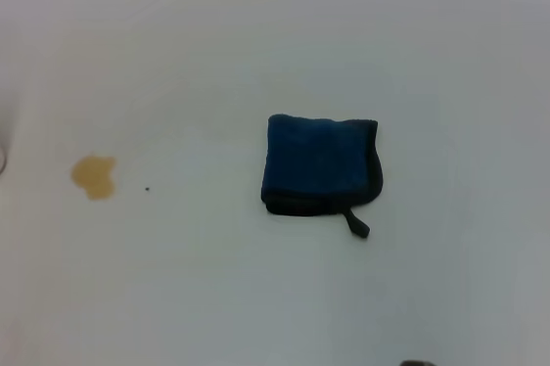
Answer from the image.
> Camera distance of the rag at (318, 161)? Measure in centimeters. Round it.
Around 59 cm.
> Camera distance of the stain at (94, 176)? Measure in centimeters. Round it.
Around 60 cm.
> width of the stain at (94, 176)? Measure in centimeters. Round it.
Approximately 4 cm.
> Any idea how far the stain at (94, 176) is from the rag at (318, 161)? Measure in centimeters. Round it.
Straight line: 22 cm.
